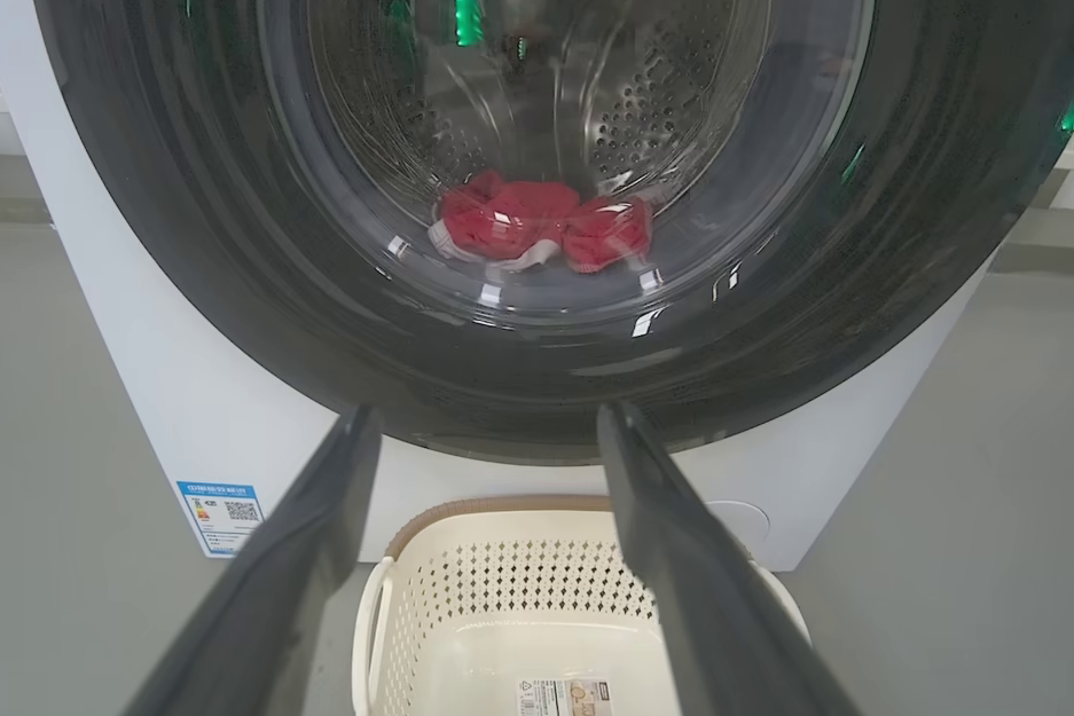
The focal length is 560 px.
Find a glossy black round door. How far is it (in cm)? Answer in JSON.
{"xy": [133, 213], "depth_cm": 30.1}
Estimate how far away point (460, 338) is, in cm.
38.2
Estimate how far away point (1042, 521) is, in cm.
66.3
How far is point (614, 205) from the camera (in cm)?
41.0
